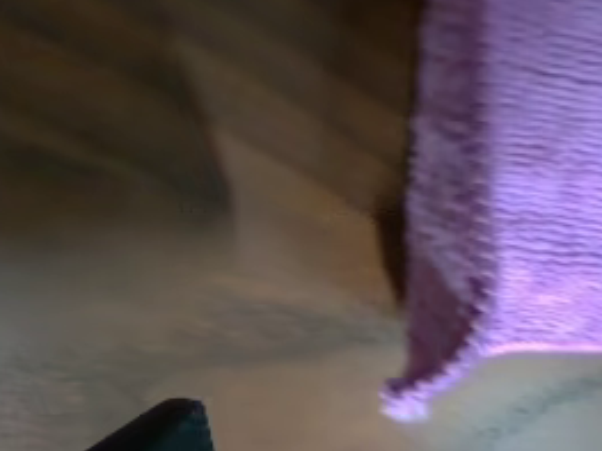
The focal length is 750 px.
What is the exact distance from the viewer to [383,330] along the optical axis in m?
0.152

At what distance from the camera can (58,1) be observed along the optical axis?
0.329 feet

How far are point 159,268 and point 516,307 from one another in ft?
0.243

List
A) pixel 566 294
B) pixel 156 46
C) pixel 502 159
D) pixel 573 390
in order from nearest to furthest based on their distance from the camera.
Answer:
pixel 156 46 → pixel 502 159 → pixel 566 294 → pixel 573 390

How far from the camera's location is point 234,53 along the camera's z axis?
11.2 centimetres

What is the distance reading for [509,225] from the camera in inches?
5.70

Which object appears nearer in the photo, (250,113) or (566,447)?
(250,113)

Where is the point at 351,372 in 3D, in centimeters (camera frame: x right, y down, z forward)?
(1.1, 2.9, 15.4)

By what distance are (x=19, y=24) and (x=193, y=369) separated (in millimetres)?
65

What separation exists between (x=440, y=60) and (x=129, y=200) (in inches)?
2.02

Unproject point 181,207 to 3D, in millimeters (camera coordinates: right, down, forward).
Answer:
(-17, -3, 121)

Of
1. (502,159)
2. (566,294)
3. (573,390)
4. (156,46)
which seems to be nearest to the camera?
(156,46)

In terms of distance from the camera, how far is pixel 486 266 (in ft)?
0.381

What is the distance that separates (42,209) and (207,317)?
0.109 feet

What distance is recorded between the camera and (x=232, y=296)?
5.25 inches

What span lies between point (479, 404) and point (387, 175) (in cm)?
7.3

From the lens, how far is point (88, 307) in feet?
0.409

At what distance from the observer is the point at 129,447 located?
0.090m

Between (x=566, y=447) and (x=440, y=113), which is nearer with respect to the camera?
(x=440, y=113)

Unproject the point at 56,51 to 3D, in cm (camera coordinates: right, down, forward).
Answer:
(-3.0, -2.3, 10.3)

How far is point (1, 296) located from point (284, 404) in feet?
0.186

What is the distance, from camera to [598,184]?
14.9 centimetres

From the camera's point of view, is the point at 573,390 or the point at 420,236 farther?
the point at 573,390
